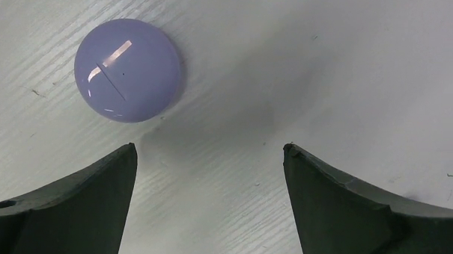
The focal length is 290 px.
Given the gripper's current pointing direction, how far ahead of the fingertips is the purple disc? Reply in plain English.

2.0 cm.

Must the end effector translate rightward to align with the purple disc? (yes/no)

No

